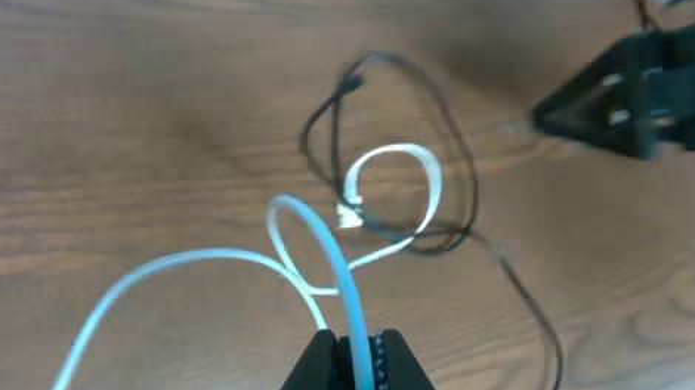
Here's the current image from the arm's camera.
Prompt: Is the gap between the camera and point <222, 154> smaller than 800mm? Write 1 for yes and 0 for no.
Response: 1

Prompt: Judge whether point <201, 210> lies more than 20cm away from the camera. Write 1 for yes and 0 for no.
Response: 1

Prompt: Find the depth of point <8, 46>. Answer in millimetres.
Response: about 388mm

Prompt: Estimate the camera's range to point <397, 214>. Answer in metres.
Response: about 0.449m

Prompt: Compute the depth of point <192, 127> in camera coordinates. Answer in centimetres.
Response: about 41.5cm

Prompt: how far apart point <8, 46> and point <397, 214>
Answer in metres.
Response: about 0.354m

